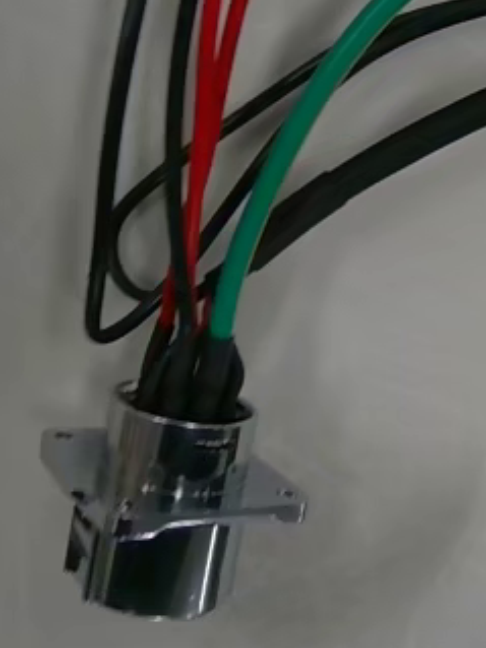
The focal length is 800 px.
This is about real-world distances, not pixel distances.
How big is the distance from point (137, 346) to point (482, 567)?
0.07 meters

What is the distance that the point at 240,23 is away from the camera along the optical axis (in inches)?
4.05

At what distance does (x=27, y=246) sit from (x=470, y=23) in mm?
69

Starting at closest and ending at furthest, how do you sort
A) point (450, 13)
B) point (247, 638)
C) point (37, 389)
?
point (450, 13)
point (37, 389)
point (247, 638)

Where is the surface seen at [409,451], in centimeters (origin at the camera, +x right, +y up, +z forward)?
(2.8, -2.1, 13.2)

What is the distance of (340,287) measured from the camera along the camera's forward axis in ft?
0.39

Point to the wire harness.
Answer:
[281, 185]

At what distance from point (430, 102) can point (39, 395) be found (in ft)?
0.24

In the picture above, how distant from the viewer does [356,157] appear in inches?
4.33

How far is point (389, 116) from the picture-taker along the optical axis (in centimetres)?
10.8

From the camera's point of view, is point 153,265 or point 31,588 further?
point 31,588

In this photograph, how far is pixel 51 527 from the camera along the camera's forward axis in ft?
0.46

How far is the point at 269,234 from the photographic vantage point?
4.53 inches

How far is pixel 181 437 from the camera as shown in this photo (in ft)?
0.37

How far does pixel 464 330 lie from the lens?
12.2 cm

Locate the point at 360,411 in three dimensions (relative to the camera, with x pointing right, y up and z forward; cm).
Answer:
(1.9, -1.4, 12.9)

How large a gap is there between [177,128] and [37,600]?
3.51 inches

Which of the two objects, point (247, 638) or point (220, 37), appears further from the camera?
point (247, 638)
